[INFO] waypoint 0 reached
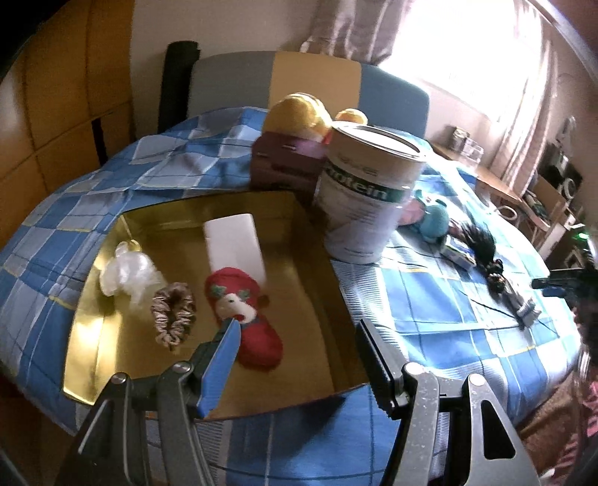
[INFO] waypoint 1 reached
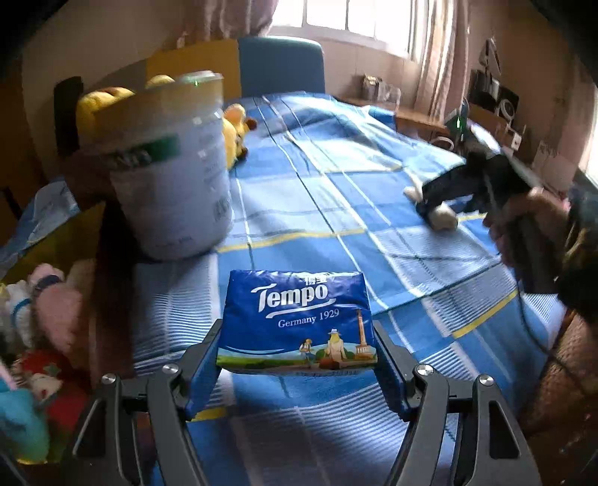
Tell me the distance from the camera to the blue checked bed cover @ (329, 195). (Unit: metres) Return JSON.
{"value_m": 0.307}
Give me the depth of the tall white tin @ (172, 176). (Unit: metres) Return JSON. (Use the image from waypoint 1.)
{"value_m": 0.153}
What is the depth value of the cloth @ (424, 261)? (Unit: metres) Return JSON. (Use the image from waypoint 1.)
{"value_m": 0.223}
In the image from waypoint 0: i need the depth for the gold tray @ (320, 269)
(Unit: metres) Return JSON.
{"value_m": 0.246}
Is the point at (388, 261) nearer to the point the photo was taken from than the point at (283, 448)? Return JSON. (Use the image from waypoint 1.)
{"value": false}
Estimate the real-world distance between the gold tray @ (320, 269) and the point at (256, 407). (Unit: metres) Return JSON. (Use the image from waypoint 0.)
{"value_m": 0.156}
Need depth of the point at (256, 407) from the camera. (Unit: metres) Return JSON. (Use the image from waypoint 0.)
{"value_m": 0.172}
